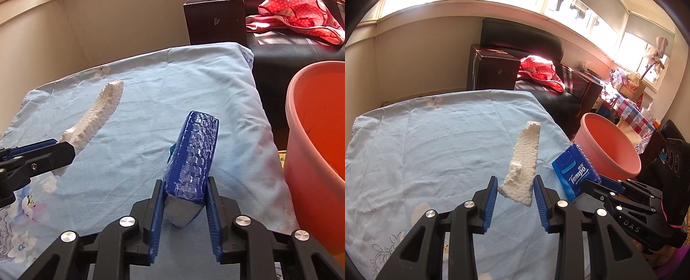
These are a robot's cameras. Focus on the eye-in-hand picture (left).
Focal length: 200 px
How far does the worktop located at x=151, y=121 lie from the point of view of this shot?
About 246 mm from the camera.

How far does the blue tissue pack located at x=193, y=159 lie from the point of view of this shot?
About 121 mm from the camera.

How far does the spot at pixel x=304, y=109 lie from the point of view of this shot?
About 212 mm from the camera.

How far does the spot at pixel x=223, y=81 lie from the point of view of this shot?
About 256 mm from the camera.

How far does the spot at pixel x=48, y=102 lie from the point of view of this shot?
About 386 mm from the camera.

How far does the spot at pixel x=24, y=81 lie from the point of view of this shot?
About 856 mm from the camera.

